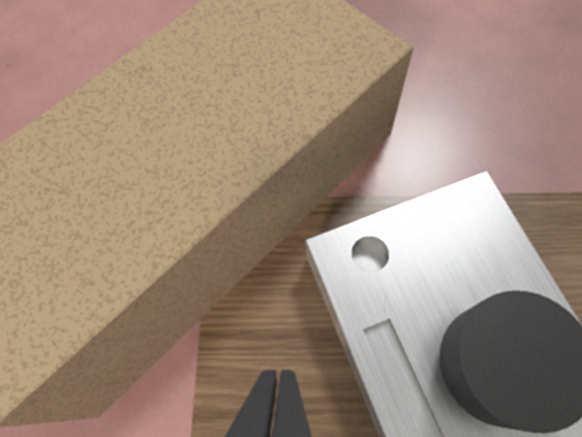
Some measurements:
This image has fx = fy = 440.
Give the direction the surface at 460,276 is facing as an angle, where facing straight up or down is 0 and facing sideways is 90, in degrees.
0°.
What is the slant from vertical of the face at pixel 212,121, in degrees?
90°.
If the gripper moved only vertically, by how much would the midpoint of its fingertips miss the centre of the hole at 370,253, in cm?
6.1 cm.
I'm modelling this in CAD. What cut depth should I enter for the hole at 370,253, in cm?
1.1 cm.
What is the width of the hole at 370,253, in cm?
1.7 cm.
